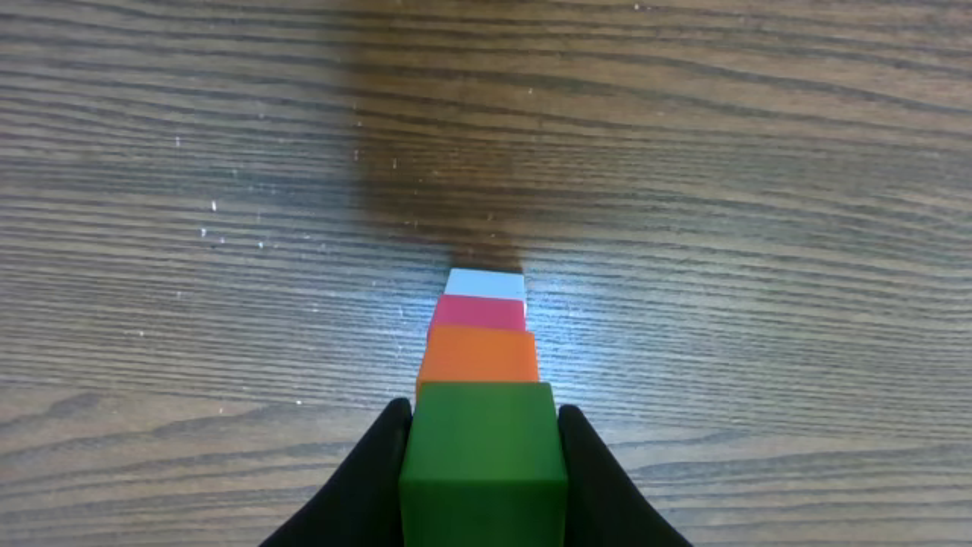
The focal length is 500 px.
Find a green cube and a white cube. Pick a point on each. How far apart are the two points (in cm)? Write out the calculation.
Green cube: at (485, 465), depth: about 7.6 cm
White cube: at (485, 284), depth: about 16.3 cm
Offset in the image plane: about 2.7 cm
Depth offset = 16.3 - 7.6 = 8.7 cm
Straight-line distance = sqrt(offset in the image plane^2 + depth offset^2) = sqrt(2.7^2 + 8.7^2) = 9.1 cm
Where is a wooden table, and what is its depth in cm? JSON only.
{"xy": [181, 181], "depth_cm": 16.7}
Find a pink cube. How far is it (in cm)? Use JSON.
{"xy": [479, 313], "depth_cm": 13.6}
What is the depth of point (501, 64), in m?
0.152
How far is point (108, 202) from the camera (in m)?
0.171
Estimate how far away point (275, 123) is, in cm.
16.0
